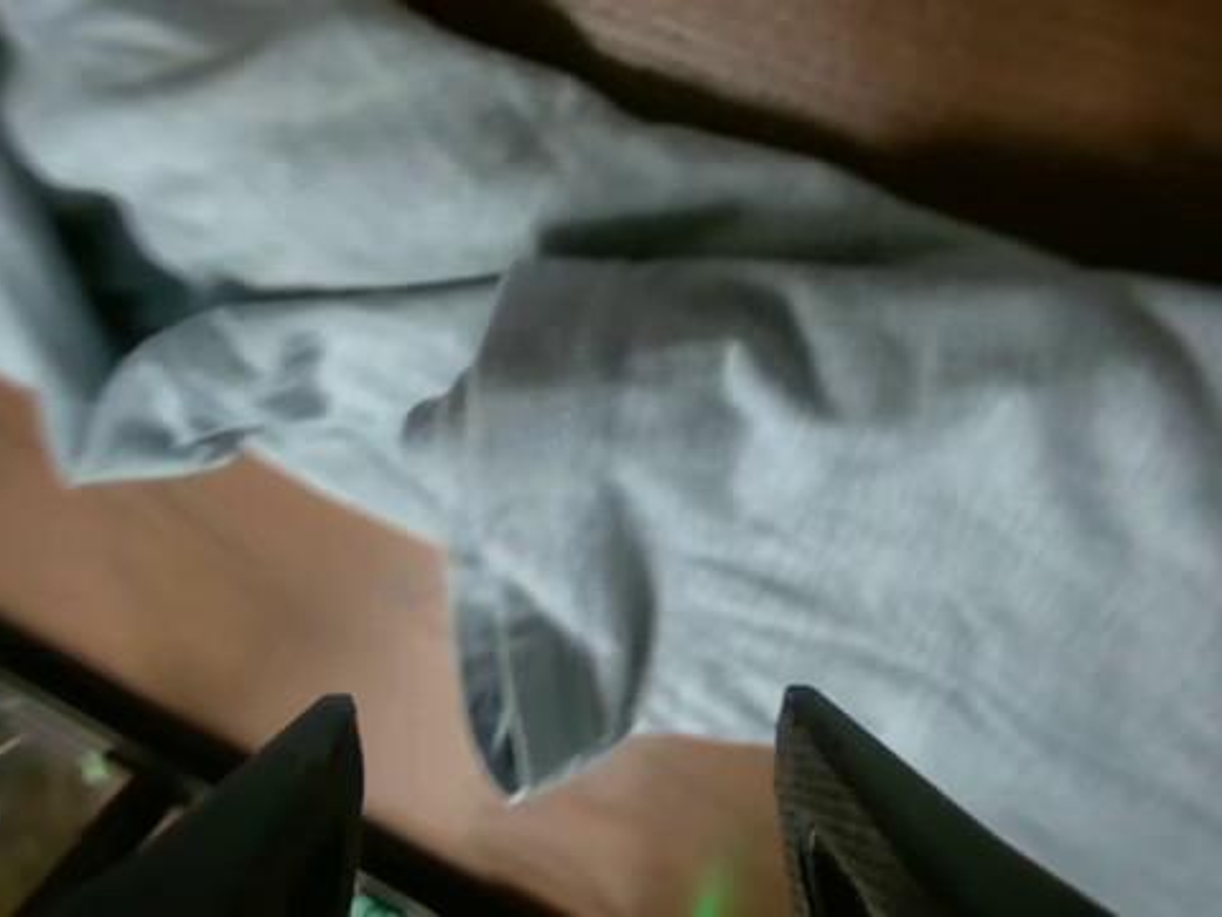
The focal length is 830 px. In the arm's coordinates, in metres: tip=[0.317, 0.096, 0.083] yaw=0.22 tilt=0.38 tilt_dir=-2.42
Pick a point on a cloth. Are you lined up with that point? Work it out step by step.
Cloth: pixel (793, 441)
Spot straight below the gripper: (675, 486)
Offset right in the image ≈ 0.018 m
Offset up in the image ≈ 0.011 m
Image right, in the arm's axes = (cos(yaw), sin(yaw)) = (cos(0.22), sin(0.22)) = (0.976, 0.218)
Image up, in the arm's axes = (-sin(yaw), cos(yaw)) = (-0.218, 0.976)
Move = offset right × image right + offset up × image up = 0.018 × (0.976, 0.218) + 0.011 × (-0.218, 0.976) = (0.015, 0.015) m
New position = tip + move = (0.317, 0.096) + (0.015, 0.015) = (0.332, 0.111) m
Distance to move = √(0.015² + 0.015²) = 0.021 m
Lined up (within 0.02 m)? 0.021 ≥ 0.02, so no
